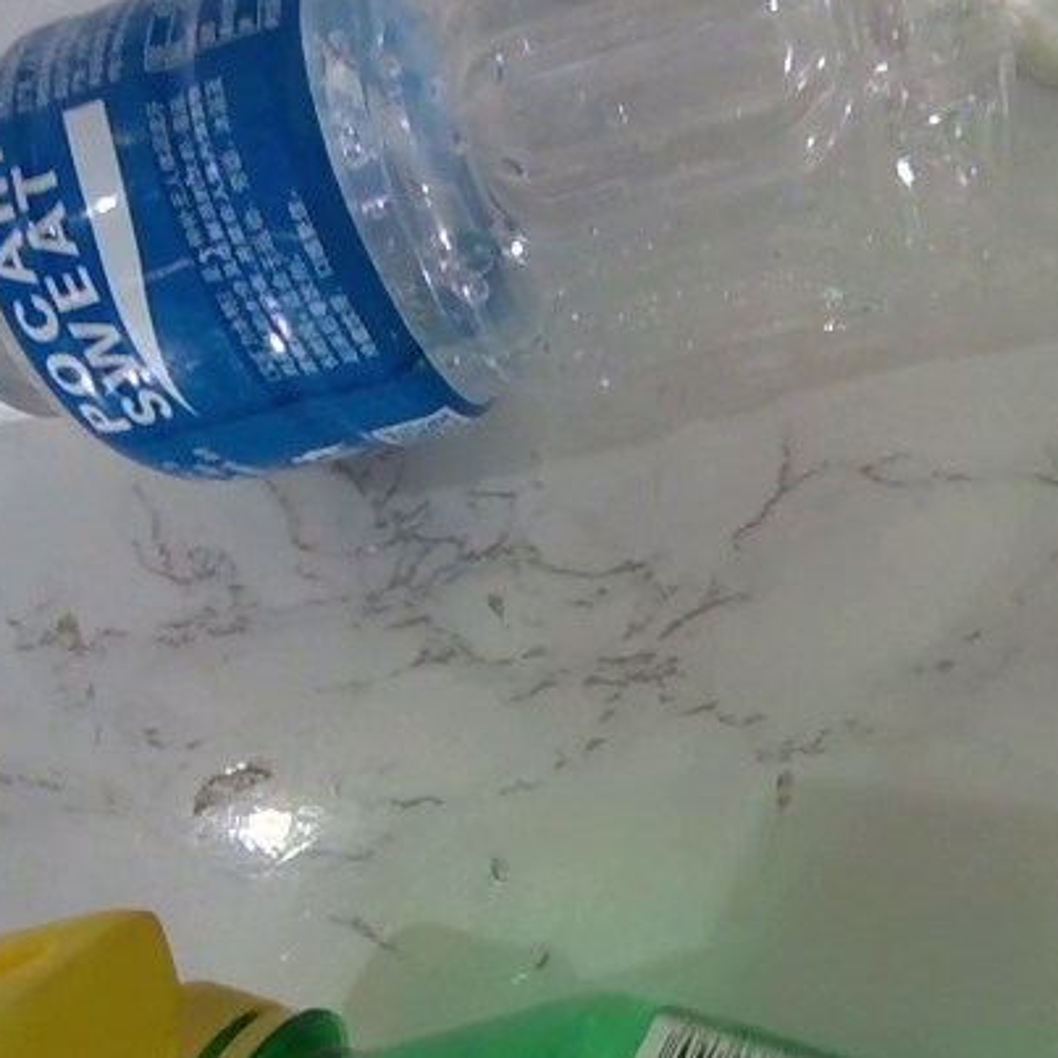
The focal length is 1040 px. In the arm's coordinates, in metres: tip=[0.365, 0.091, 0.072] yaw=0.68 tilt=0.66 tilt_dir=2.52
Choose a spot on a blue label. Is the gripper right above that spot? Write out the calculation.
Blue label: pixel (179, 269)
Spot straight below the gripper: (766, 902)
Offset right in the image ≈ -0.059 m
Offset up in the image ≈ 0.073 m
Image right, in the arm's axes = (cos(yaw), sin(yaw)) = (cos(0.68), sin(0.68)) = (0.778, 0.629)
Image up, in the arm's axes = (-sin(yaw), cos(yaw)) = (-0.629, 0.778)
Move = offset right × image right + offset up × image up = -0.059 × (0.778, 0.629) + 0.073 × (-0.629, 0.778) = (-0.092, 0.020) m
Target = tip + move = (0.365, 0.091) + (-0.092, 0.020) = (0.273, 0.111) m
Length of the move = √((-0.092)² + 0.020²) = 0.094 m
Lined up (within 0.02 m)? 0.094 ≥ 0.02, so no
